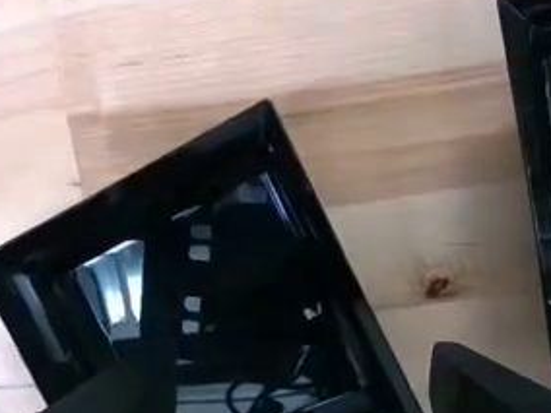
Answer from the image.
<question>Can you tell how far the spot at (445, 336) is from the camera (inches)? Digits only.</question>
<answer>4.2</answer>
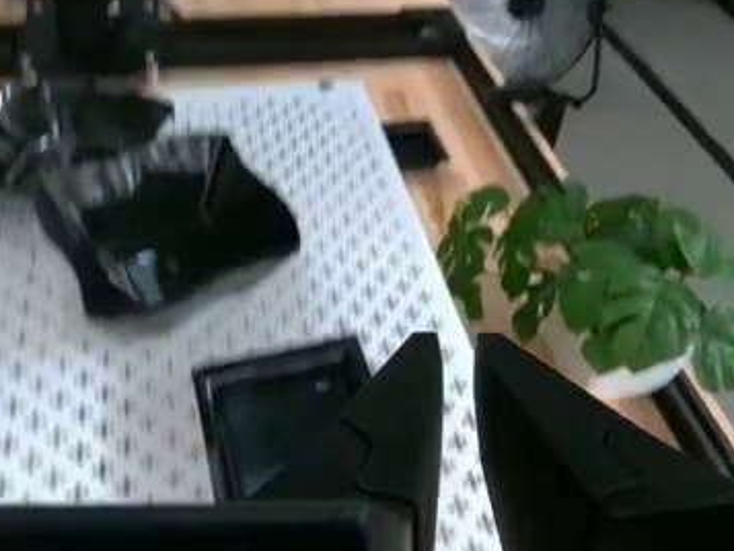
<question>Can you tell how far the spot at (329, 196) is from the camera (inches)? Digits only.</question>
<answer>13.6</answer>
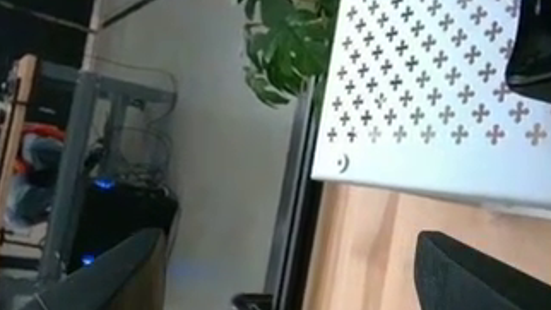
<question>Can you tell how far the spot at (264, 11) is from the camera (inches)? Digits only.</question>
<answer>17.1</answer>
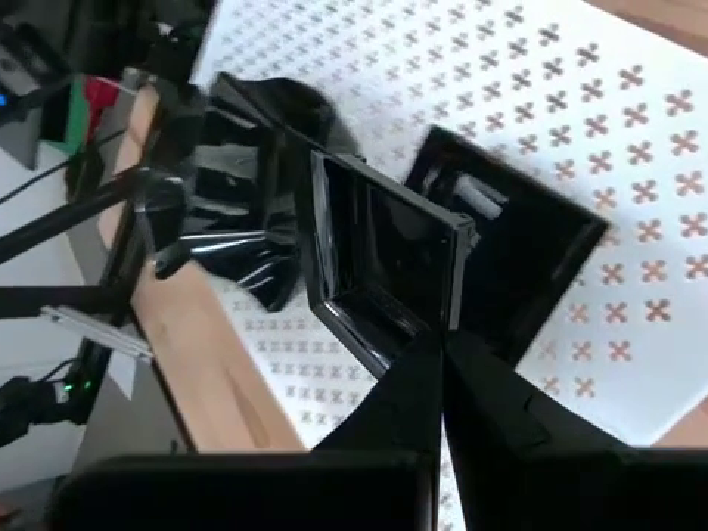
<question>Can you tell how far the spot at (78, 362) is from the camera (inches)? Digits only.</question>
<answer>33.0</answer>
